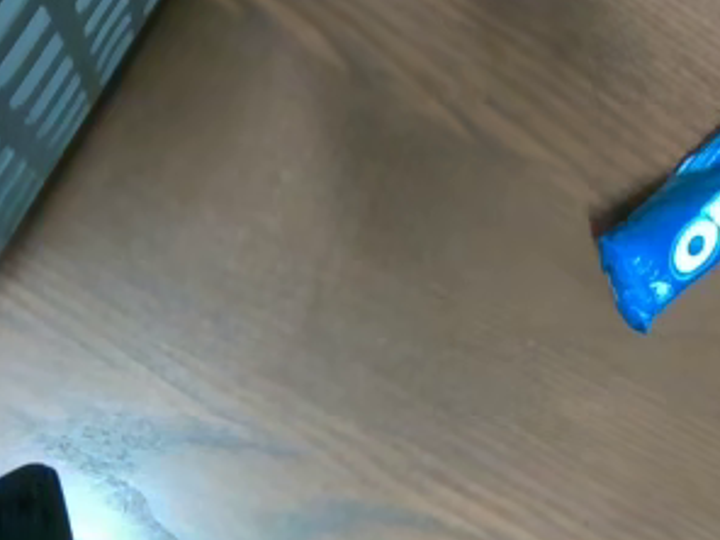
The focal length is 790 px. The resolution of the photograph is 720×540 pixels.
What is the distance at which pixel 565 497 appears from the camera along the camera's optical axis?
0.41 m

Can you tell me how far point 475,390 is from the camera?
0.41 metres

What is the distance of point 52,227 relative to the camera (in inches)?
15.38

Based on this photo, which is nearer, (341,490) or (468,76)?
(341,490)

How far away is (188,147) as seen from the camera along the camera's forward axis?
40.1cm

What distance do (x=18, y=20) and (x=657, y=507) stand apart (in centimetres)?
37.2

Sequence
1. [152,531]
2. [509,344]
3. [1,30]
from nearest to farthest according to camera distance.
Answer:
[1,30], [152,531], [509,344]

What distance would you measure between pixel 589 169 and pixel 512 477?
17.1cm

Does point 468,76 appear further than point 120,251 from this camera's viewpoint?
Yes

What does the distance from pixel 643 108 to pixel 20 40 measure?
0.33 m

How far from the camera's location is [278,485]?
393 mm

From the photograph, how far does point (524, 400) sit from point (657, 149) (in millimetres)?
160

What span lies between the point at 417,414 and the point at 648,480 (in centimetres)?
13.1

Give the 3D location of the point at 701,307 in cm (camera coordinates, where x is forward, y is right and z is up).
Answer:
(42.6, 19.1, -2.1)

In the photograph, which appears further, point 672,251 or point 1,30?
point 672,251

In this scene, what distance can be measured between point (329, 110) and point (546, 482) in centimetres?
22.4

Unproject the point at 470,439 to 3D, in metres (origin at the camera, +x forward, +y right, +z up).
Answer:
(0.405, 0.058, -0.086)

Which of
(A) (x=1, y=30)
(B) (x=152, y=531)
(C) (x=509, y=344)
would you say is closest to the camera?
(A) (x=1, y=30)

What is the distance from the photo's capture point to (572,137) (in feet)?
1.40

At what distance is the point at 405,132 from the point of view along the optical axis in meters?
0.41

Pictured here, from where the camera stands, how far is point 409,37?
16.53 inches

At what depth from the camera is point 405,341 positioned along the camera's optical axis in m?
0.41

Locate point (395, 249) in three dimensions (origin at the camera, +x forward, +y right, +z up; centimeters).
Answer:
(40.9, 1.9, 1.1)
